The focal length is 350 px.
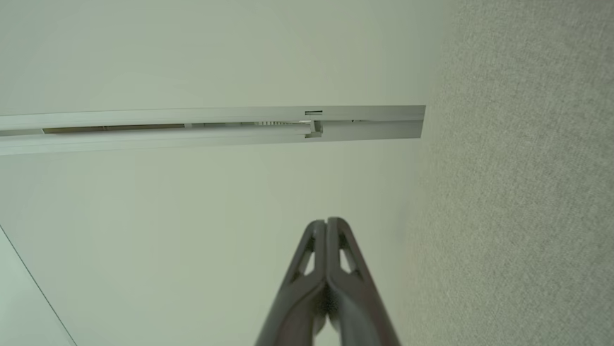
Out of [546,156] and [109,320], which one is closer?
[546,156]

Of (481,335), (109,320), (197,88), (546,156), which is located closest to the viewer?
(546,156)

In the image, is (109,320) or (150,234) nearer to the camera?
(150,234)

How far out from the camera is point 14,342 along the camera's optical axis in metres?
1.08

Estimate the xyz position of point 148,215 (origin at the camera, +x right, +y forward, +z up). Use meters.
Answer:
(-0.387, 0.847, -0.104)

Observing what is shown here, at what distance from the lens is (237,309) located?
1015 mm

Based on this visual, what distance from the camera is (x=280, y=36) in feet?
2.14

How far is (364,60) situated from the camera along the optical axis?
2.222 ft

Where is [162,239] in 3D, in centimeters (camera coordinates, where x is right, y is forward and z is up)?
(-37.0, 88.3, -17.0)

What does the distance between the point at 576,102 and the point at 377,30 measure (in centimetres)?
52.5

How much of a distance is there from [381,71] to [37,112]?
0.70 meters

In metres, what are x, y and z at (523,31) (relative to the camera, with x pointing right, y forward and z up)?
(0.136, 0.221, 0.089)

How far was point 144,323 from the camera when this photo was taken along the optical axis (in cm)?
103.7

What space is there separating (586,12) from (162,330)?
3.965 ft

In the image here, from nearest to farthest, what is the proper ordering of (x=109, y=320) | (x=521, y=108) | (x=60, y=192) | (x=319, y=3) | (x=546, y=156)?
(x=546, y=156)
(x=521, y=108)
(x=319, y=3)
(x=60, y=192)
(x=109, y=320)

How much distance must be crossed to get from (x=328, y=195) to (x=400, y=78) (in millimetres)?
306

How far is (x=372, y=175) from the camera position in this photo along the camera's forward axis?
2.656 ft

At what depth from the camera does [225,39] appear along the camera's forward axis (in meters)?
0.66

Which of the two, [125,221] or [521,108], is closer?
[521,108]

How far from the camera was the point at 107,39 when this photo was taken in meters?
0.65

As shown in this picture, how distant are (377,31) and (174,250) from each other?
0.71 metres

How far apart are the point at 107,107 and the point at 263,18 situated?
0.36 meters

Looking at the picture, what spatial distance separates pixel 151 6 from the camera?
62.8 centimetres
